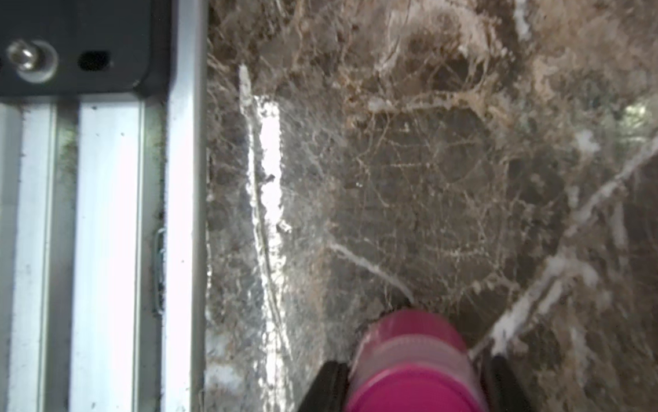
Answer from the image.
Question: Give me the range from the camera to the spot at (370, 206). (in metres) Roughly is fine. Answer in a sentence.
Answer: Relative to the camera, the spot at (370, 206) sits at a depth of 0.13 metres.

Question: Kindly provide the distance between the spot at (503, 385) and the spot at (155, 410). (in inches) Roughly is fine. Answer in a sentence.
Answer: The spot at (503, 385) and the spot at (155, 410) sit about 5 inches from each other.

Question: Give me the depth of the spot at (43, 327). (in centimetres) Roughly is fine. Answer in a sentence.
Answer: The camera is separated from the spot at (43, 327) by 15 centimetres.

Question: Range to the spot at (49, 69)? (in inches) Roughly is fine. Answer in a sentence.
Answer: From the lens, the spot at (49, 69) is about 5 inches away.

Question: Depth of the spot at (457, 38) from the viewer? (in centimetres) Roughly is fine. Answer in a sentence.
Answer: The estimated depth of the spot at (457, 38) from the camera is 13 centimetres.

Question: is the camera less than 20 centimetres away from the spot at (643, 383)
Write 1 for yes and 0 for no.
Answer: 1

